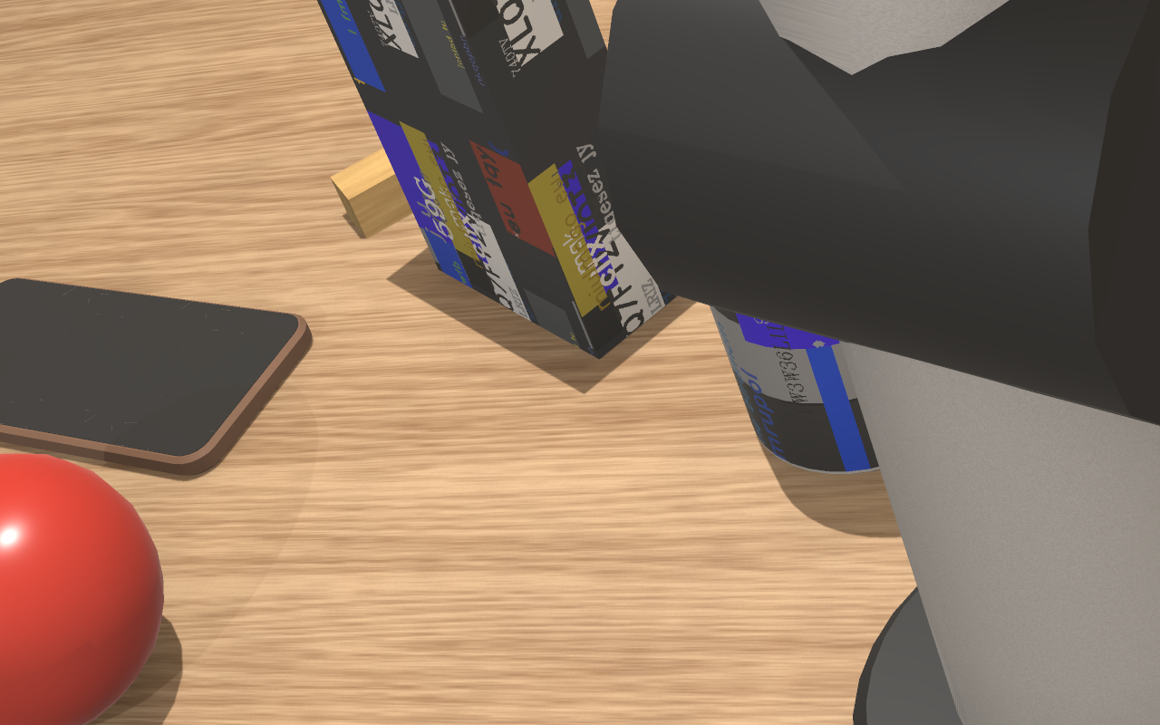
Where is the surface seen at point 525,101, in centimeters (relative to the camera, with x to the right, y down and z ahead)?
(-1.5, -7.2, 64.5)

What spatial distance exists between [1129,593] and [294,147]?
0.47 m

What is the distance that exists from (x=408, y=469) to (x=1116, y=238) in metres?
0.36

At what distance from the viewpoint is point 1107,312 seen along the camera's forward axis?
1.176 ft

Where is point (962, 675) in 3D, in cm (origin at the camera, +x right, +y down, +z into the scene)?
(7.9, 6.5, 47.8)

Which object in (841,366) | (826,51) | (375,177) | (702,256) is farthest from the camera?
(375,177)

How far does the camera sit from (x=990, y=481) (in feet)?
1.39

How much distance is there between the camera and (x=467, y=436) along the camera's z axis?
2.269 feet

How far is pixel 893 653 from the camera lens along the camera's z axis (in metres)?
0.53

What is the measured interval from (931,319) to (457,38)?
277mm

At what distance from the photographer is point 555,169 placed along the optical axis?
661mm

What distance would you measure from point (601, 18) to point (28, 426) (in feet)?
0.84

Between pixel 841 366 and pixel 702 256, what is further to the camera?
pixel 841 366

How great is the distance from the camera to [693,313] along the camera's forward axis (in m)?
0.70

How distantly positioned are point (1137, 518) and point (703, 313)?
283 millimetres

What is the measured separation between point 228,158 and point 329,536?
0.735 ft

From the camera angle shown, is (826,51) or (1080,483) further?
(1080,483)

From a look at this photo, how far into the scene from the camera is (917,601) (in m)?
0.54

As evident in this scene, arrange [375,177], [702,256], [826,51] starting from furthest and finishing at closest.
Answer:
[375,177] > [702,256] > [826,51]

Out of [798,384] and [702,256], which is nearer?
[702,256]

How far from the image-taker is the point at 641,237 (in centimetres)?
41.8

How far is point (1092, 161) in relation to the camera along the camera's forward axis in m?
0.35

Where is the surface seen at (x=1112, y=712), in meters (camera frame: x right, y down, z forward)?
(0.106, 0.070, 0.461)
